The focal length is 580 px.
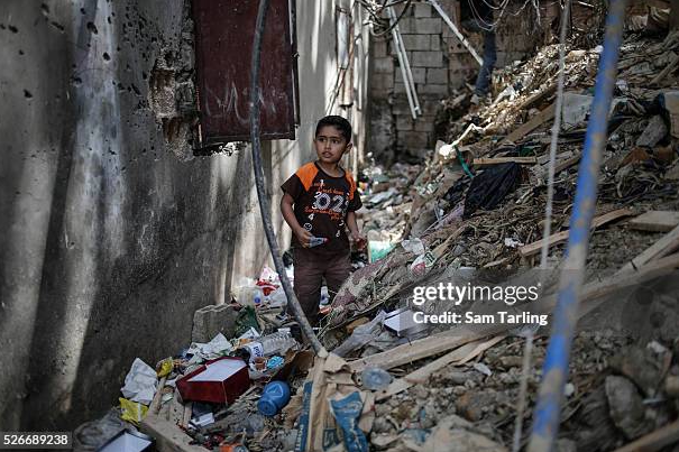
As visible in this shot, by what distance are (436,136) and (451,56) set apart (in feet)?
5.27

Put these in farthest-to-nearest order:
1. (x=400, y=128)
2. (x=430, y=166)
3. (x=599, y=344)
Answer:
1. (x=400, y=128)
2. (x=430, y=166)
3. (x=599, y=344)

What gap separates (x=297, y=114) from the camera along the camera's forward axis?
4574mm

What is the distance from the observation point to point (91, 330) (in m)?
2.85

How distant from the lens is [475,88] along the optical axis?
10.1m

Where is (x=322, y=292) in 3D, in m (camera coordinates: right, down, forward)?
(-0.15, 0.59, 5.14)

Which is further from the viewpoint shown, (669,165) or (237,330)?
(237,330)

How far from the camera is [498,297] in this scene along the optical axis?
9.74 feet

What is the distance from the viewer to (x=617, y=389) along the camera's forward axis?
6.76ft

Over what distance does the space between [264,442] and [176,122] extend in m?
2.01

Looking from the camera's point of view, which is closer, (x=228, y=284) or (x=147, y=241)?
(x=147, y=241)

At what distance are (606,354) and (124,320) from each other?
2380 mm

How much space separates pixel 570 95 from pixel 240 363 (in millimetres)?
3934

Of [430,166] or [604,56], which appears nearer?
[604,56]

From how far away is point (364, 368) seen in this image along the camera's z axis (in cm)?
271

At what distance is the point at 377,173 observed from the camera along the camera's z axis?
35.5 ft

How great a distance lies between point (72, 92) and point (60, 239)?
67 centimetres

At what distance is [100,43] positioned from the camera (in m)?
2.78

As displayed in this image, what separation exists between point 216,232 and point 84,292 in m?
1.52

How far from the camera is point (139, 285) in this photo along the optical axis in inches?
128

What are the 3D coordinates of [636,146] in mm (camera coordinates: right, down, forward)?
(1940, -520, 3774)

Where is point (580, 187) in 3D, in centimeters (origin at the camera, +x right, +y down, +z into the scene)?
(81, -13, 194)

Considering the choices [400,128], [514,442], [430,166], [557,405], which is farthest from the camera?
[400,128]
